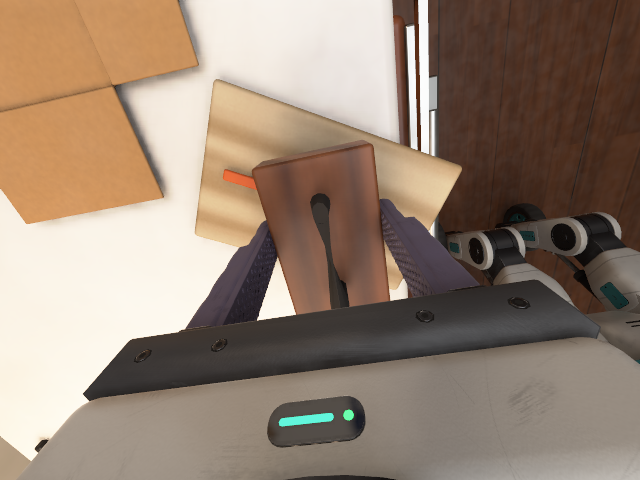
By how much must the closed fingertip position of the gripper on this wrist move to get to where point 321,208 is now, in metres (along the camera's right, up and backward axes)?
(-0.004, 0.006, 0.054)

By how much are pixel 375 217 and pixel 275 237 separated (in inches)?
2.84

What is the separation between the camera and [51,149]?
0.709 ft

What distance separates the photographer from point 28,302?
0.296 m

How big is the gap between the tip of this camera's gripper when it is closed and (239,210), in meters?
0.089

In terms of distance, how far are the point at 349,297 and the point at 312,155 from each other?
11.3 centimetres

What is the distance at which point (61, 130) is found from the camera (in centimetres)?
21.0

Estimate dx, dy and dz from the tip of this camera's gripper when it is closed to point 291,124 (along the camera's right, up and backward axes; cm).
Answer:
(-2.9, 8.1, -0.2)

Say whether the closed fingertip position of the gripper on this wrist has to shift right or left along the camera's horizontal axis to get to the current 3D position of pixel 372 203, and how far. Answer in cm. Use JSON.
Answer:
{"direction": "right", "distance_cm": 3.0}

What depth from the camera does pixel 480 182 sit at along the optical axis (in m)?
1.140

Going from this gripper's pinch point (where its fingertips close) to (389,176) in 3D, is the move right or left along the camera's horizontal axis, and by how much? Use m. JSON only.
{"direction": "right", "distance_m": 0.056}

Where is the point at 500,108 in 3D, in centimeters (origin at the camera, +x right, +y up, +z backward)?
(71.3, 51.9, -101.6)

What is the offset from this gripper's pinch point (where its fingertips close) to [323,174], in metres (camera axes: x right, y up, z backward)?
(-0.003, 0.029, 0.042)

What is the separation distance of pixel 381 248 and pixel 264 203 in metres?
0.089

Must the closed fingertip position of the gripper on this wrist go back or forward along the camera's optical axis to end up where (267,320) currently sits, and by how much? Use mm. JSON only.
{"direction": "back", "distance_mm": 128}

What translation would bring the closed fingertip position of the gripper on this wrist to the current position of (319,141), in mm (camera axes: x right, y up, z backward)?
(-6, 69, -8)

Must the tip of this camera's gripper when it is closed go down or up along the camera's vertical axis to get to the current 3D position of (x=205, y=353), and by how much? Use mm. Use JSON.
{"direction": "down", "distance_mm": 45}

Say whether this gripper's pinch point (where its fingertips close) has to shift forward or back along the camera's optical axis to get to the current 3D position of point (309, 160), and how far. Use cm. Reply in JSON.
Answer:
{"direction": "back", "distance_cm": 4.6}

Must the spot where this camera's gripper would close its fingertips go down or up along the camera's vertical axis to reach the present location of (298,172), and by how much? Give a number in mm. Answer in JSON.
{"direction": "up", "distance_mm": 30}

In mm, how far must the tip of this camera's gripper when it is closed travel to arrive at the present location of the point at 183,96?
155
